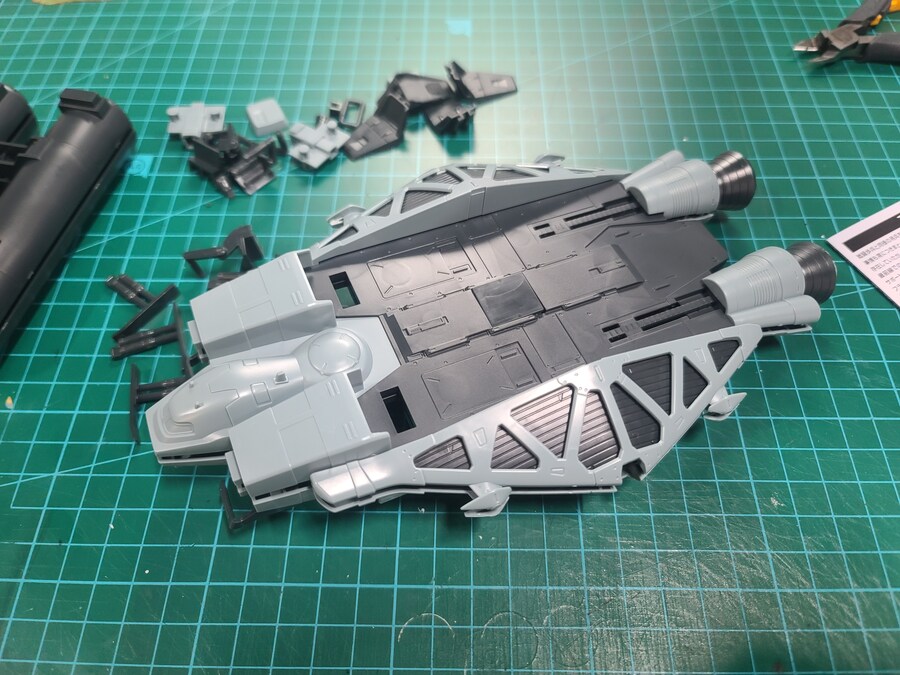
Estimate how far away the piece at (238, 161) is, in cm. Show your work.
Edges: (187, 148), (279, 148)
True size ≈ 3.5 cm
Size in pixels = 279 - 187 = 92 px
Focal length ≈ 650 px
Depth = focal length * true size / size in pixels = 650 * 3.5 / 92 = 24.7 cm
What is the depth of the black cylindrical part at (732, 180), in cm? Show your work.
Edges: (732, 151), (732, 210)
True size ≈ 2.1 cm
Size in pixels = 210 - 151 = 59 px
Depth = focal length * true size / size in pixels = 650 * 2.1 / 59 = 23.1 cm
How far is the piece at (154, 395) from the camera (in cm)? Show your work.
Edges: (134, 364), (135, 443)
True size ≈ 2.4 cm
Size in pixels = sqrt((135 - 134)^2 + (443 - 364)^2) = 79 px
Depth = focal length * true size / size in pixels = 650 * 2.4 / 79 = 19.7 cm
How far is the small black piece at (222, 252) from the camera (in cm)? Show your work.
Edges: (192, 270), (257, 240)
True size ≈ 2.4 cm
Size in pixels = sqrt((257 - 192)^2 + (270 - 240)^2) = 72 px
Depth = focal length * true size / size in pixels = 650 * 2.4 / 72 = 21.7 cm
